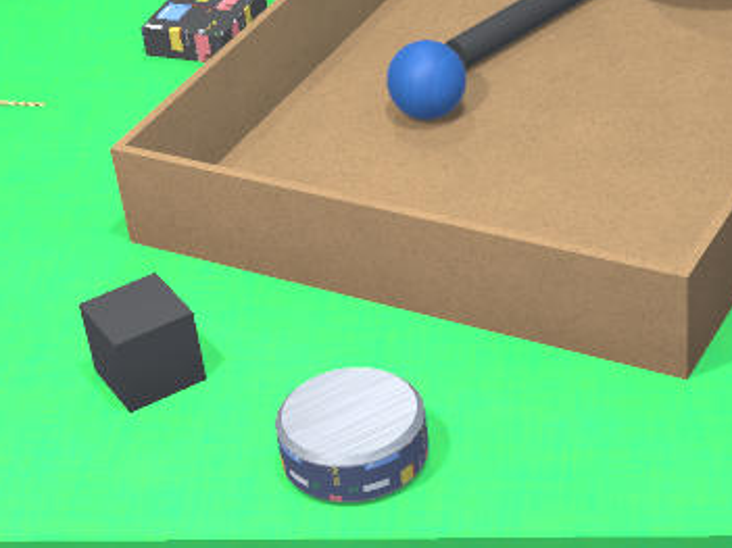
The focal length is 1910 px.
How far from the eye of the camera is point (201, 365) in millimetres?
1158

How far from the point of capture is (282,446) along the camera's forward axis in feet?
3.491

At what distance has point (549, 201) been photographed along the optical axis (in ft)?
4.192

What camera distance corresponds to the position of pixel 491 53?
143.3cm

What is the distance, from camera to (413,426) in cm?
105.8

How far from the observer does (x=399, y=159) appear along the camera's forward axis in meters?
1.339

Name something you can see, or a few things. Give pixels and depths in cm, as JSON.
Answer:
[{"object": "ball", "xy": [426, 80], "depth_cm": 133.9}, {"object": "box", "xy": [201, 19], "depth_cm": 148.7}, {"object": "can", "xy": [353, 434], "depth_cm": 105.6}]

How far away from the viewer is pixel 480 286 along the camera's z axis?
1157mm

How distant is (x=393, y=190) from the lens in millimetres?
1307
